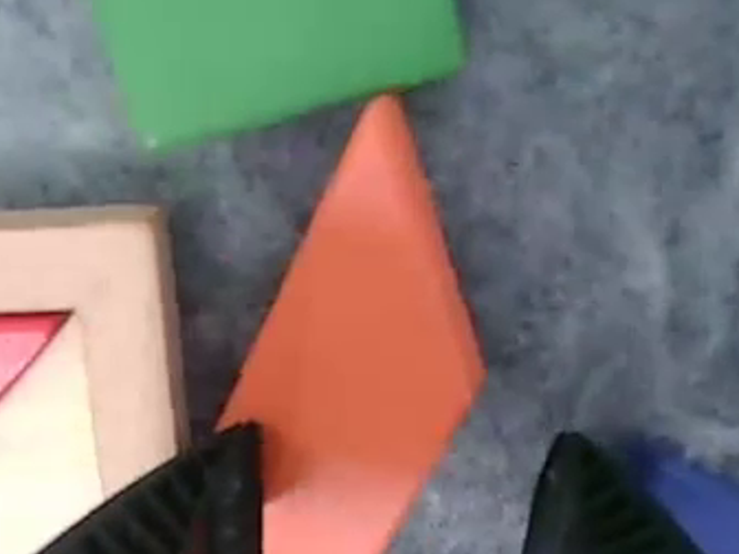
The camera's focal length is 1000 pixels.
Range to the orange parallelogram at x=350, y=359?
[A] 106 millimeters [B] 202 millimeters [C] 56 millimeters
[A] 106 millimeters
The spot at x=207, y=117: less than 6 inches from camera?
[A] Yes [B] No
[A] Yes
